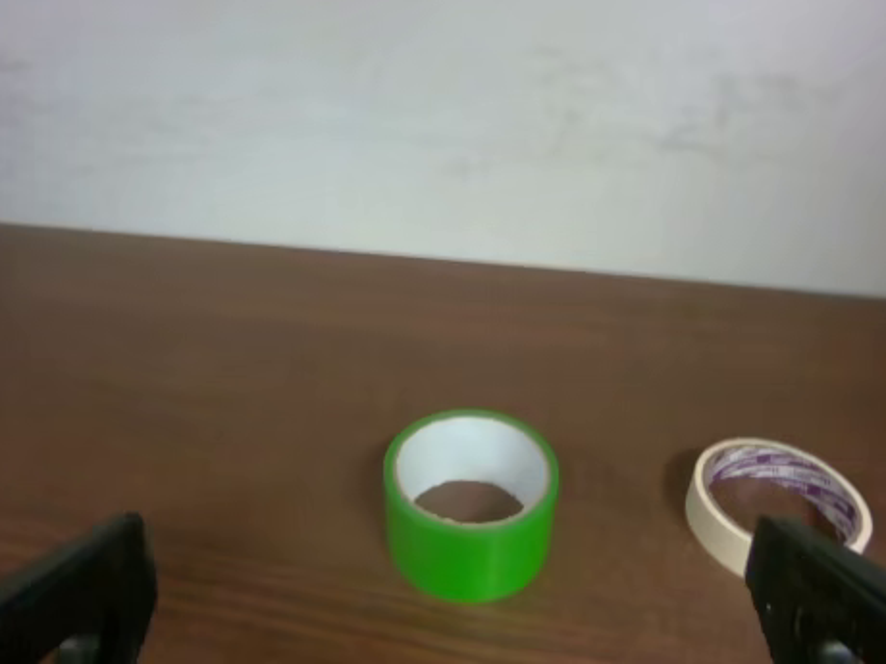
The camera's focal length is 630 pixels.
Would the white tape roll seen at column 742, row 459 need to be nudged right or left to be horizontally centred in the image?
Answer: left
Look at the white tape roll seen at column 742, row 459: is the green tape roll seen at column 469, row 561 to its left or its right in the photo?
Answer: left
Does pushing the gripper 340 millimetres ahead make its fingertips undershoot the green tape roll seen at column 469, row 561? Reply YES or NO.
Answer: NO.
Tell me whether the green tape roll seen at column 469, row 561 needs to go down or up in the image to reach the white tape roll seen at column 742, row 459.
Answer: up
